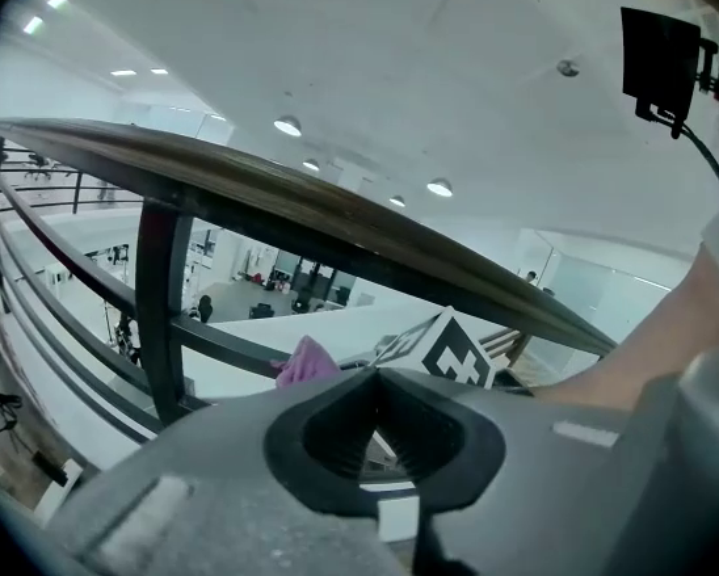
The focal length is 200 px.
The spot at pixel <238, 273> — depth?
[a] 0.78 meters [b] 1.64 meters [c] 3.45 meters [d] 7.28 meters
d

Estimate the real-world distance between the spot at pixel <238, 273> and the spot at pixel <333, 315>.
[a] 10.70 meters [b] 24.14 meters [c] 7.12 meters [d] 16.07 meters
c

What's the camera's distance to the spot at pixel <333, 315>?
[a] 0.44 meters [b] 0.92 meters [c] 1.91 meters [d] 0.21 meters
c

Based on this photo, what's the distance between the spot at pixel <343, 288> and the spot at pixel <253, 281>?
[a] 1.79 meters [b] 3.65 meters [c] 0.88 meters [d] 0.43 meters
b

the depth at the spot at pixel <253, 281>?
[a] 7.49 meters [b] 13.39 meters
a

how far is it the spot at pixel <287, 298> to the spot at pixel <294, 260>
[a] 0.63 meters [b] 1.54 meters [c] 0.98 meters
b

